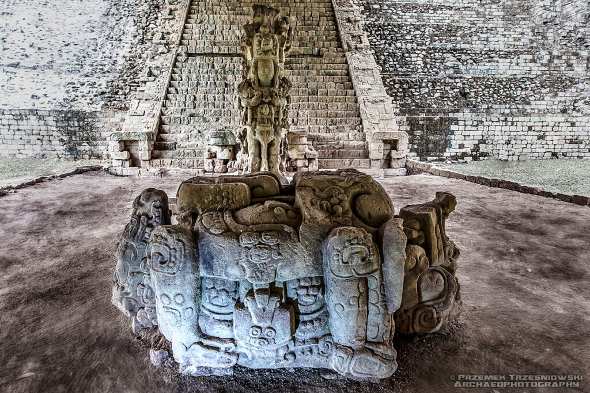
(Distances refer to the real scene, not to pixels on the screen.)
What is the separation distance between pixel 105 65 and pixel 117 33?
199 centimetres

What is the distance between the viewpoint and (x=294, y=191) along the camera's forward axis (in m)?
2.45

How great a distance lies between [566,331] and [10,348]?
3571 millimetres

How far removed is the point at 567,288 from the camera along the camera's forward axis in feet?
9.15

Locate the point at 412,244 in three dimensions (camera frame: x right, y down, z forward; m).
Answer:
(0.70, 0.29, 2.03)

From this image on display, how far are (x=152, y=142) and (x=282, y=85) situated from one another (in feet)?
14.1

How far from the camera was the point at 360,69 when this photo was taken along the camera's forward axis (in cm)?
1034

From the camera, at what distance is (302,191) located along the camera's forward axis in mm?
2111

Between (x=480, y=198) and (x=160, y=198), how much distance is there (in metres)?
5.32

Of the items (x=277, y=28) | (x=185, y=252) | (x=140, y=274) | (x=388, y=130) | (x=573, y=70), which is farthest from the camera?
(x=573, y=70)

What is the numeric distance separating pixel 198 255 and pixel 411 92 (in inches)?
446

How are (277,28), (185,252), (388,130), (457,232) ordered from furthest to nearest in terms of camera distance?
1. (388,130)
2. (277,28)
3. (457,232)
4. (185,252)

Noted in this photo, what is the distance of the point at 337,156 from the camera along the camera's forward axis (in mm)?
8344

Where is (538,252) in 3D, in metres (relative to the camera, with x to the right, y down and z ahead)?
(2.52, 0.58, 3.52)

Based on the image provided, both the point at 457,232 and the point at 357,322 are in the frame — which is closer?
the point at 357,322

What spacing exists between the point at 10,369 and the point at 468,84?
13.4 m

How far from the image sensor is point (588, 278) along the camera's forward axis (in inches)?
118

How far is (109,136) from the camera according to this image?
27.4 ft

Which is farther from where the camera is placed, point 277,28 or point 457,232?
point 277,28

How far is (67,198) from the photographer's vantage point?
19.0 feet

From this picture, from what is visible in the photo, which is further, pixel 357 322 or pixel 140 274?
pixel 140 274

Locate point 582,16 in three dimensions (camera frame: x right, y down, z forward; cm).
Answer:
(1089, -682, 1284)

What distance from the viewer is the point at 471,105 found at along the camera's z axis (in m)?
11.3
